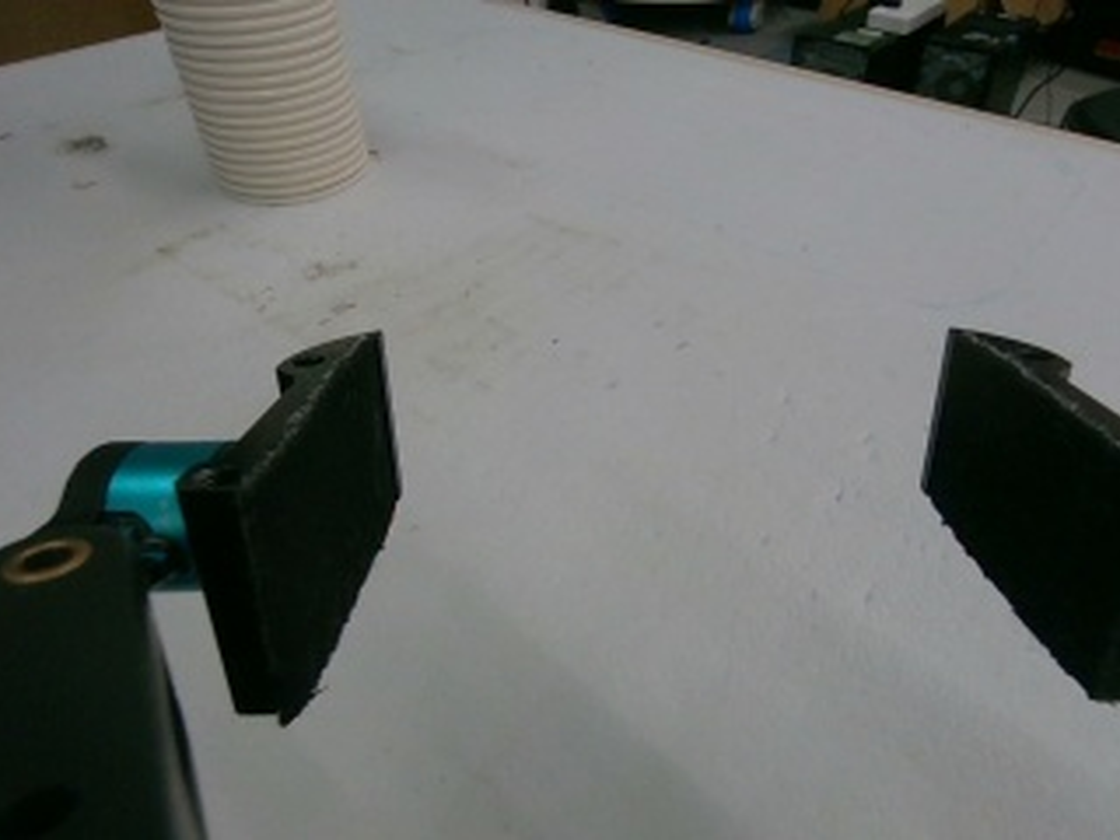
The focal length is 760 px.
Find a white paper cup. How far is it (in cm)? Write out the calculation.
Position in the image: (253, 47)
Opposite edges: (193, 109), (346, 74)
Apparent size = √((346 − 193)² + (109 − 74)²) = 157 px
Actual size ≈ 6.7 cm
Distance = focal length × actual size ÷ apparent size = 760 × 6.7 ÷ 157 = 32.4 cm
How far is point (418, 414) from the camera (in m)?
0.24
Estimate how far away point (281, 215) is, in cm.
34.0
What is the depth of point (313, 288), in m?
0.29
